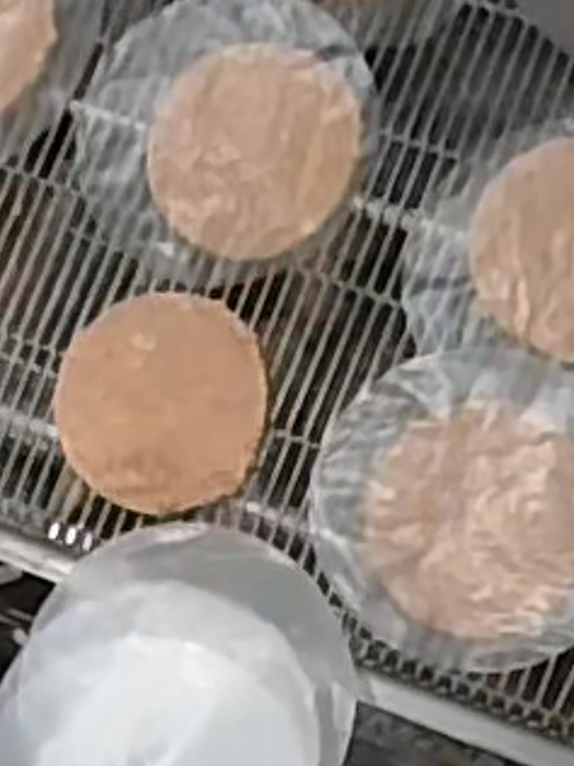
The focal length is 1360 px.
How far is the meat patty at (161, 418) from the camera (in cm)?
53.7
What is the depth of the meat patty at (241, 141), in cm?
54.8
